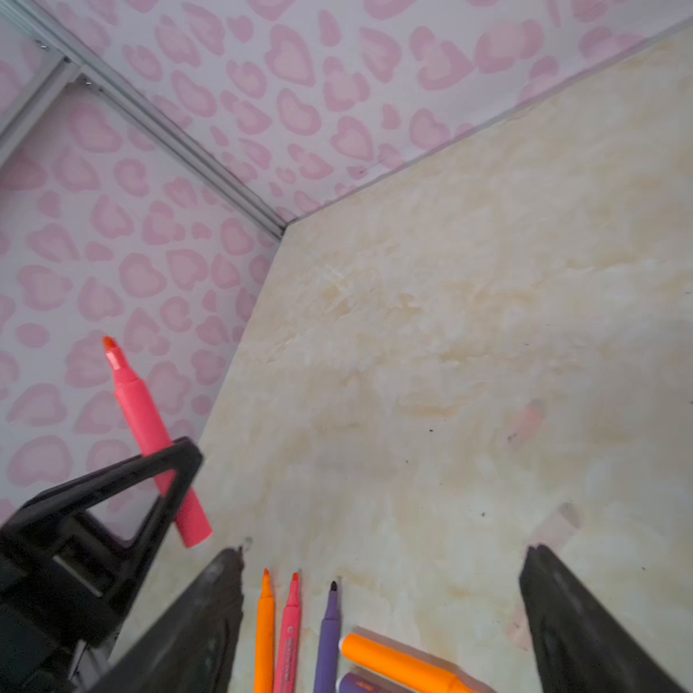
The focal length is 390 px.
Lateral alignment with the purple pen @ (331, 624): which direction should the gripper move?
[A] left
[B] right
A
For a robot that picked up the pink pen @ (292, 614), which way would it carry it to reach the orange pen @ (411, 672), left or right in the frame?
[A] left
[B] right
B
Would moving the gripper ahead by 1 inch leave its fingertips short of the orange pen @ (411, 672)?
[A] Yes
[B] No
A
